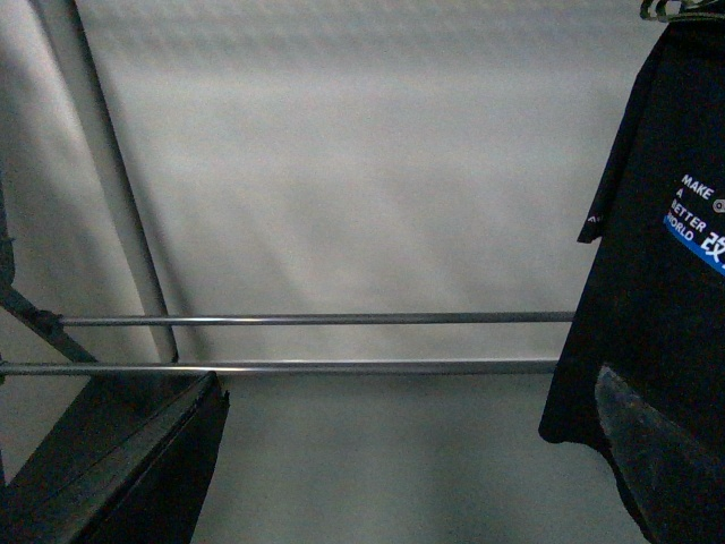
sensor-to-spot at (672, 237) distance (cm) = 62.3
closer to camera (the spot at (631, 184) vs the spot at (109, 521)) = spot at (109, 521)
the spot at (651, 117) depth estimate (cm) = 60.6
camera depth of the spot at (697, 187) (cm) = 57.0
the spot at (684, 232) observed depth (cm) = 59.9
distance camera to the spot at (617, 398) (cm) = 9.0
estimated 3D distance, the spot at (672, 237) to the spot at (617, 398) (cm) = 65.9
